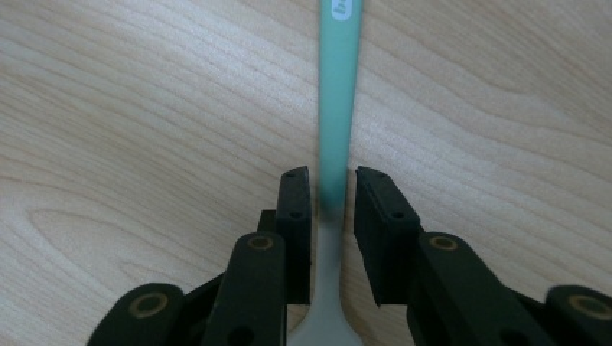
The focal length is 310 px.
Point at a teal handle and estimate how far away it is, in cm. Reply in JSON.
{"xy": [332, 153], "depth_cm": 9.8}
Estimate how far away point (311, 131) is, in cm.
11.6
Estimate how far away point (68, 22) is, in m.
0.115
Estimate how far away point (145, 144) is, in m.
0.116
